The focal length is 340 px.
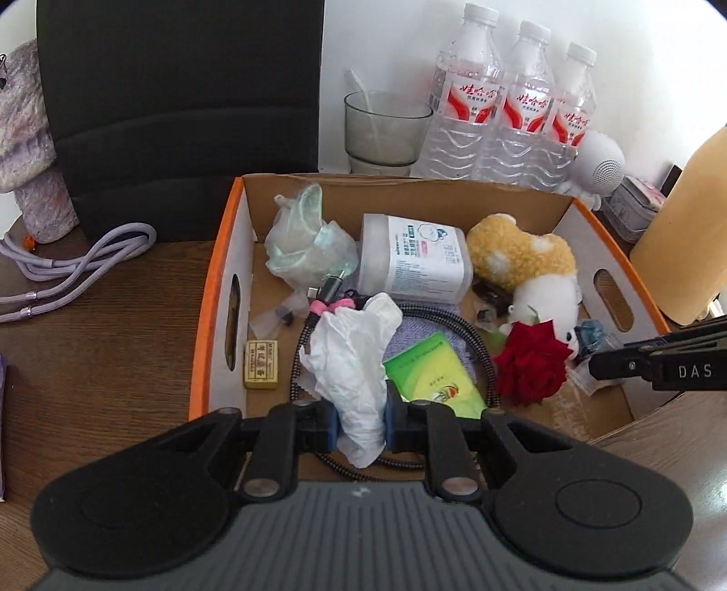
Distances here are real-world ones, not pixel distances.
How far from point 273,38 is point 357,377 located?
215mm

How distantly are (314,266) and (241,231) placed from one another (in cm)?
6.2

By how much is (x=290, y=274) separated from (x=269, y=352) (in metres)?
0.058

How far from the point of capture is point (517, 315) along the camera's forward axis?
0.230 meters

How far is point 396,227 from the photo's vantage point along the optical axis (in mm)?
253

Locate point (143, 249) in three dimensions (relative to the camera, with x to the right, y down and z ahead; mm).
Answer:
(-203, -51, 266)

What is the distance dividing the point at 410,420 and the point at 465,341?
0.152 meters

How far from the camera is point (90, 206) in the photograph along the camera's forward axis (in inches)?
9.55

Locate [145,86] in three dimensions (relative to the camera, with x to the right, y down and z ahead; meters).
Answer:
(-0.164, -0.165, 0.177)

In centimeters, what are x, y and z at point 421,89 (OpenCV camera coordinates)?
(6.3, -22.8, 30.4)

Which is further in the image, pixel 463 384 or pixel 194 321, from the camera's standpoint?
pixel 194 321

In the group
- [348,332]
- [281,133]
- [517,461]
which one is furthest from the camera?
[281,133]

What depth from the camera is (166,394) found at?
20.0 centimetres

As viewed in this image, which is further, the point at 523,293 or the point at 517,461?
the point at 523,293

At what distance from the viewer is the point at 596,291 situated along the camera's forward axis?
0.270m

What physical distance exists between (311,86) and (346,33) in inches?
4.95

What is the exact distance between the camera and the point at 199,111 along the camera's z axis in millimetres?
204

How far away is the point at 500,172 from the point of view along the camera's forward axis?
33.3cm

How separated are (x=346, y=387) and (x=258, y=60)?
215 millimetres

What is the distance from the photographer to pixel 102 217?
25.6cm

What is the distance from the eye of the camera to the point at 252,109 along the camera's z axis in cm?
20.9

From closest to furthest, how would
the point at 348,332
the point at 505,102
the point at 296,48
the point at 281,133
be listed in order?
the point at 348,332, the point at 296,48, the point at 281,133, the point at 505,102

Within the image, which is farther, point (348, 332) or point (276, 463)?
point (348, 332)
